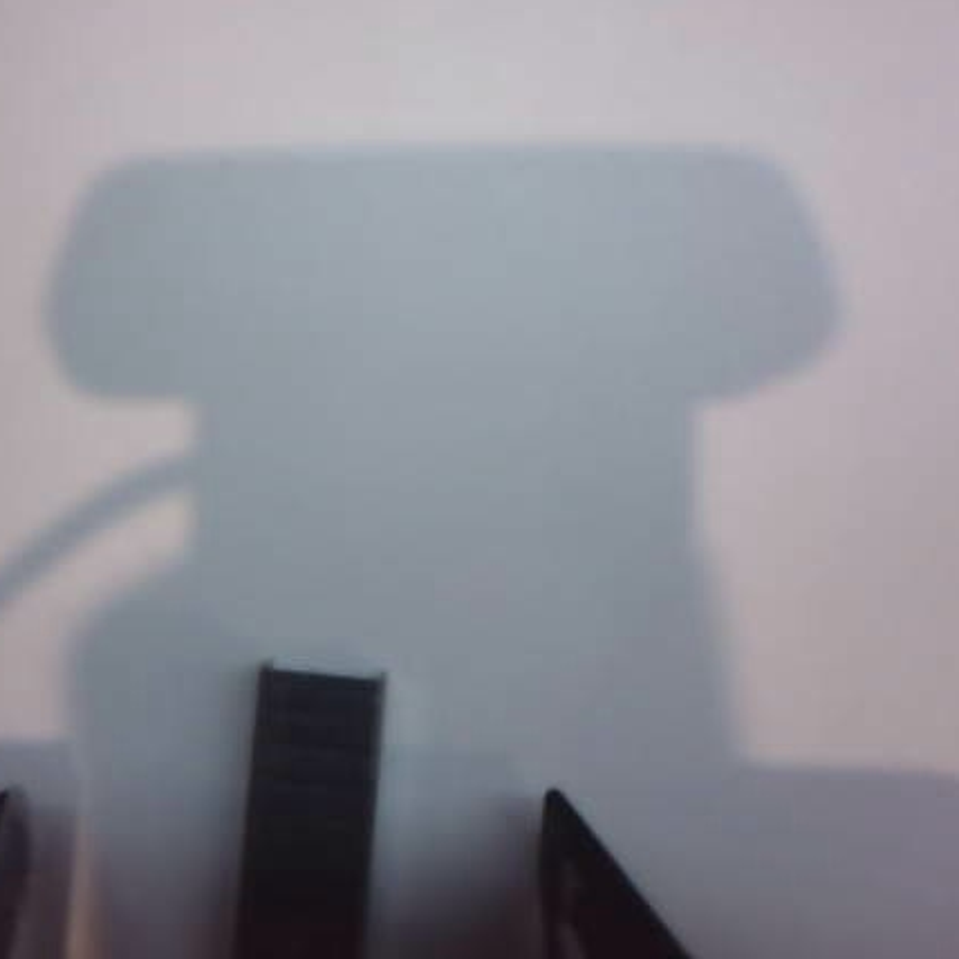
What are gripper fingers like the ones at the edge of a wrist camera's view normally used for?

They are normally used for grasping and holding objects.

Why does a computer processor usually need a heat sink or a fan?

It gives off heat while working, and cooling keeps it from overheating and slowing down.

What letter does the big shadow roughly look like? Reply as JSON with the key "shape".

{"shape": "T"}

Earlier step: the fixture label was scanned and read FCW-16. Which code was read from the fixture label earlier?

FCW-16

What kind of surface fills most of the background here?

It is a plain, pale surface with no pattern on it.

